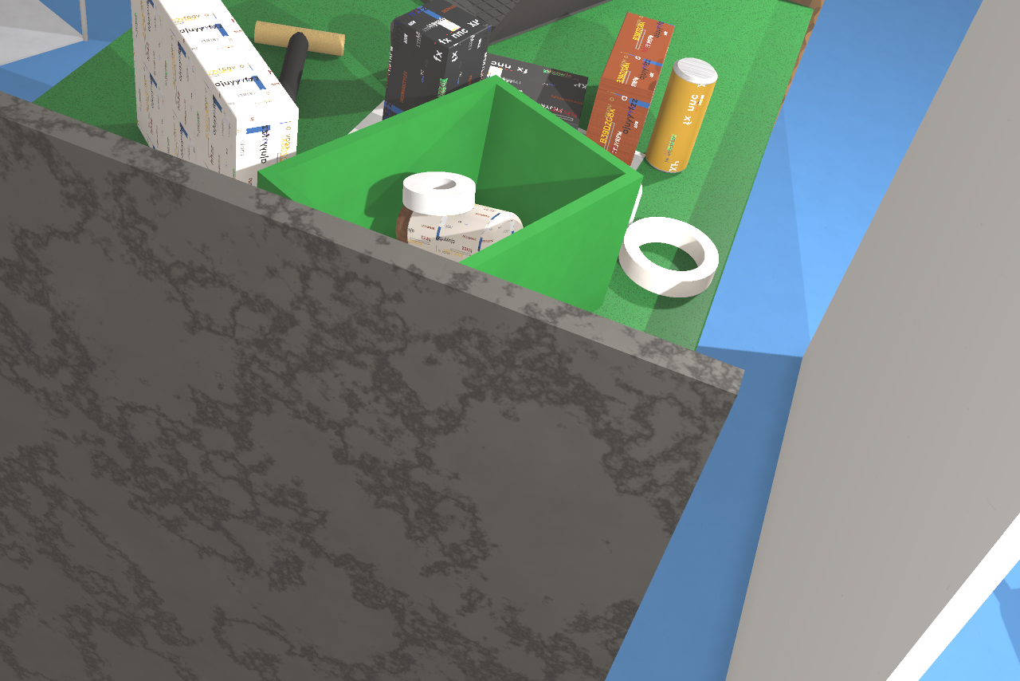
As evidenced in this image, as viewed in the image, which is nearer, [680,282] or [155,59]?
[155,59]

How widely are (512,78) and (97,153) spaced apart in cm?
87.3

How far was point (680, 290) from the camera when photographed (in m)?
1.247

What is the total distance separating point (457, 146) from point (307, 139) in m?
0.235

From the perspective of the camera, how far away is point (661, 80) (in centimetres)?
157.2

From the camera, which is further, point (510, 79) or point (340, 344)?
point (510, 79)

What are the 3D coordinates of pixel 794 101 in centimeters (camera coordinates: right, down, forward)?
(72.9, -61.1, 296.6)

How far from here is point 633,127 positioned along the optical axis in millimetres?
1377

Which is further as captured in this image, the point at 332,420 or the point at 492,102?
the point at 492,102

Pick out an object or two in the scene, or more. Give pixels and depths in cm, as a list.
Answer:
- can (680, 115): 135.5 cm
- box (629, 85): 134.2 cm

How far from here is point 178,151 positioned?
3.859ft

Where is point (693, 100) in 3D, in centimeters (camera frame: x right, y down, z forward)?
(21.2, -27.8, 134.0)

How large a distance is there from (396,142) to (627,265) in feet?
0.990

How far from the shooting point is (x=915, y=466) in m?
1.099

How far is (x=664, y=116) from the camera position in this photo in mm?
1369

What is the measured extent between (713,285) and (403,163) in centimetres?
37.6

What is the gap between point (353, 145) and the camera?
1.063 meters

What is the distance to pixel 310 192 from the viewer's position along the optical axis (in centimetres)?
105.7
